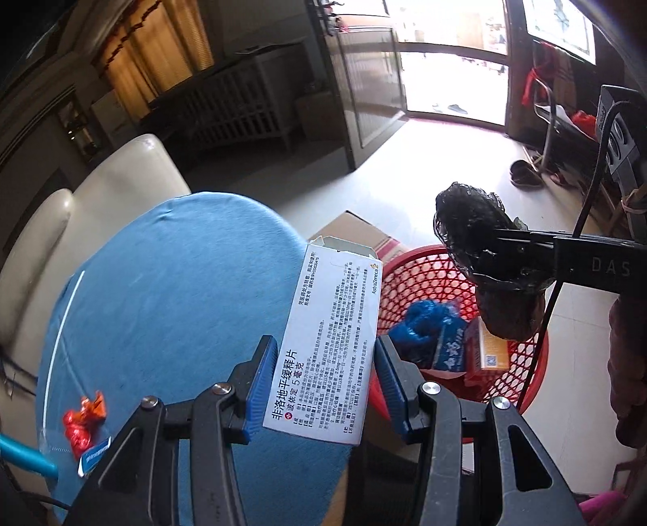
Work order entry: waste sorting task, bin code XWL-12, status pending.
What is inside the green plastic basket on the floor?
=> The basket is actually red, and it holds a crumpled blue wrapper and some discarded packaging.
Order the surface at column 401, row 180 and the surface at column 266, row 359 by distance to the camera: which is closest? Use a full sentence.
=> In the depth comparison of the surface at column 401, row 180 and the surface at column 266, row 359, the closer one is the surface at column 266, row 359.
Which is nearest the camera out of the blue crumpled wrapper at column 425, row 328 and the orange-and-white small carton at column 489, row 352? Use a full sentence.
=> Checking the blue crumpled wrapper at column 425, row 328 against the orange-and-white small carton at column 489, row 352, the one with less depth is the orange-and-white small carton.
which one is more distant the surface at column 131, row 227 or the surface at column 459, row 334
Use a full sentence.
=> Of the surface at column 131, row 227 and the surface at column 459, row 334, the camera is farther from the surface at column 131, row 227.
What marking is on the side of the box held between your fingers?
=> It is covered in lines of small printed text, with some larger Chinese characters near one end.
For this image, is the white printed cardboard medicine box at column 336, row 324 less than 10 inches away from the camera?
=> yep
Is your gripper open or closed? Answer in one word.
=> Closed
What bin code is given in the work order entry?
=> The bin code is XWL-12.
